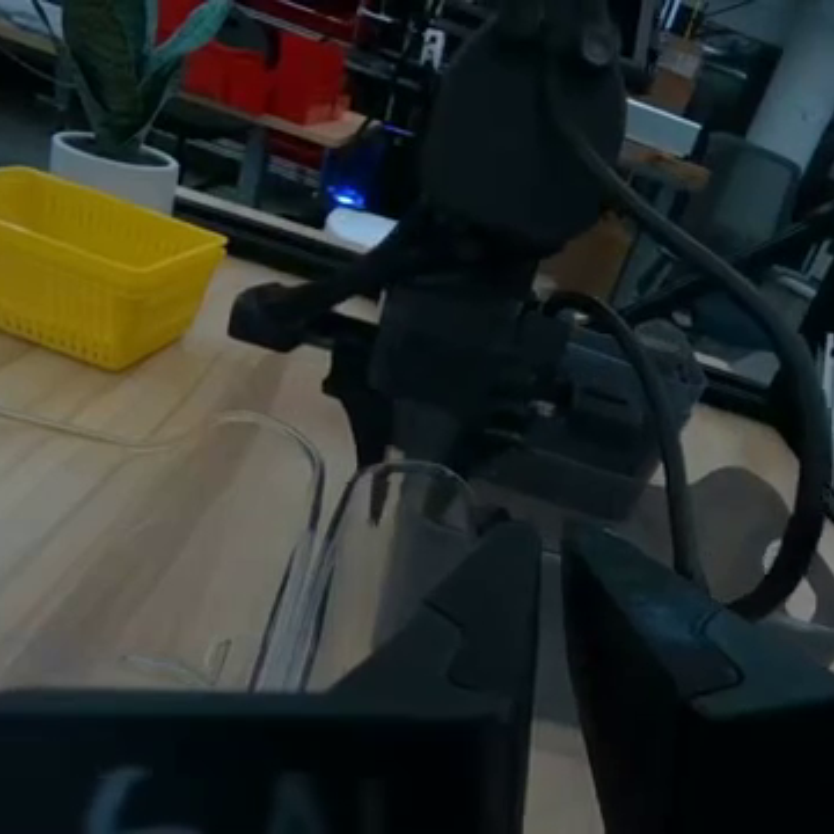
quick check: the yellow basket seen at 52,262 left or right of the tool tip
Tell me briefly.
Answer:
Left, I think.
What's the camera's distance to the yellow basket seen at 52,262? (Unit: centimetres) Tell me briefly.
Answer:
About 42 cm from the camera.
